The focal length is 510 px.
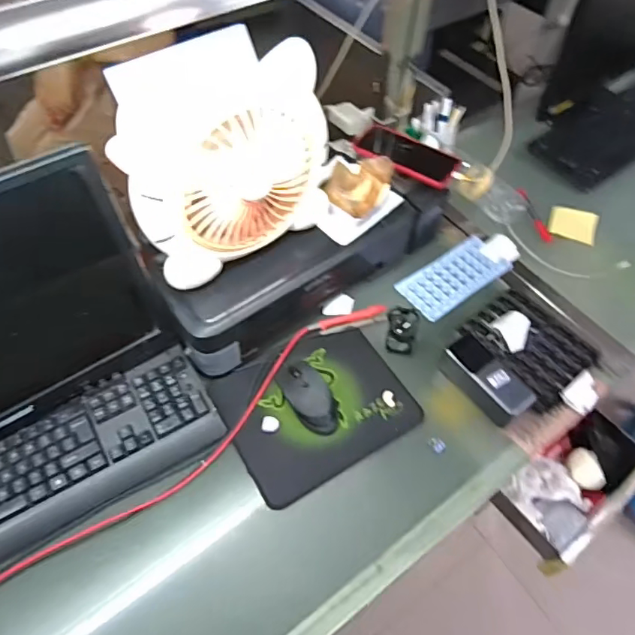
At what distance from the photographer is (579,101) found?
3.529 ft

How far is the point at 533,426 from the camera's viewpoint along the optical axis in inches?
28.51

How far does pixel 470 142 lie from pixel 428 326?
559 millimetres

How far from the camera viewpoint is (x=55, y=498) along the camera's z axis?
0.620 meters

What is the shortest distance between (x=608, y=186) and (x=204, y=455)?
3.707 ft

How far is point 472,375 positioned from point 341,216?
0.954 feet

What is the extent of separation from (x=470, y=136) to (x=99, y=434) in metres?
0.983

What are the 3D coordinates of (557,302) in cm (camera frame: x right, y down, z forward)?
(38.7, -2.5, 82.9)

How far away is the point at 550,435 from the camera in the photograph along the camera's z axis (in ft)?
2.404

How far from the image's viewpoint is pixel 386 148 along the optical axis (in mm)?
970

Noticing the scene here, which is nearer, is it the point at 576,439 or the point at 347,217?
the point at 347,217

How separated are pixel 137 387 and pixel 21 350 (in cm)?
32.6

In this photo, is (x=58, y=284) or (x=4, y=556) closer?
(x=4, y=556)

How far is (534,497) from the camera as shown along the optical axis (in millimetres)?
773

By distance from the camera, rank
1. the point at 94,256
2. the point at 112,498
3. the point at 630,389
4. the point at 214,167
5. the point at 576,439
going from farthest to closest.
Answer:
1. the point at 630,389
2. the point at 94,256
3. the point at 576,439
4. the point at 112,498
5. the point at 214,167

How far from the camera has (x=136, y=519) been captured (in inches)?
26.00

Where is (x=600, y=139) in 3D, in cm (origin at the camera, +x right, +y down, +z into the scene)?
(59.9, -37.9, 107.6)

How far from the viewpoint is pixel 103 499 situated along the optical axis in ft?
2.094

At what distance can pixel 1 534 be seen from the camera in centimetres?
59.5

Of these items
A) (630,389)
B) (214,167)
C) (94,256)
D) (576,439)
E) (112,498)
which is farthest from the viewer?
(630,389)

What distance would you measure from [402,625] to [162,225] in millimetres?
1056

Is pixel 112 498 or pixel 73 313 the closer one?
pixel 112 498

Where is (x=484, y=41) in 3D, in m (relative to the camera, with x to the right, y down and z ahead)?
(0.707, -1.173, 2.139)
